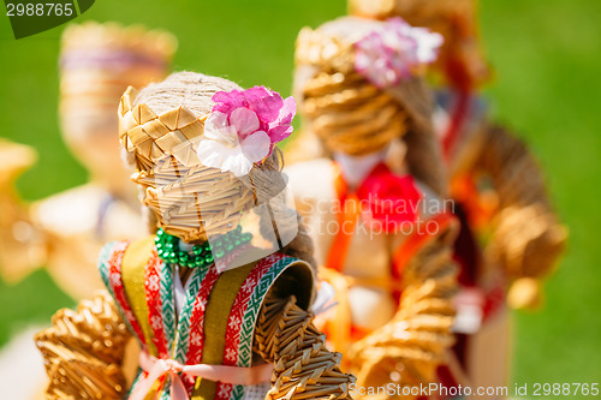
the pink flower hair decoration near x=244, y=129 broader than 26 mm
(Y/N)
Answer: Y
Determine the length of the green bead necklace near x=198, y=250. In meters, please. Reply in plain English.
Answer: The longest side of the green bead necklace near x=198, y=250 is approximately 0.044 m.
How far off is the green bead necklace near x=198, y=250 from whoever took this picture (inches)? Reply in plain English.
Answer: Seen from the camera, the green bead necklace near x=198, y=250 lies at a depth of 20.3 in.
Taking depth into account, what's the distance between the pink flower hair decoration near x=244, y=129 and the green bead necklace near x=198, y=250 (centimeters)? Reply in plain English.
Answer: The Euclidean distance from the pink flower hair decoration near x=244, y=129 to the green bead necklace near x=198, y=250 measures 7.0 cm.
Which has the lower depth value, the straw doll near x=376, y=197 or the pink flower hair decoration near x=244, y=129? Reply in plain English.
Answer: In the depth comparison of the straw doll near x=376, y=197 and the pink flower hair decoration near x=244, y=129, the closer one is the pink flower hair decoration.
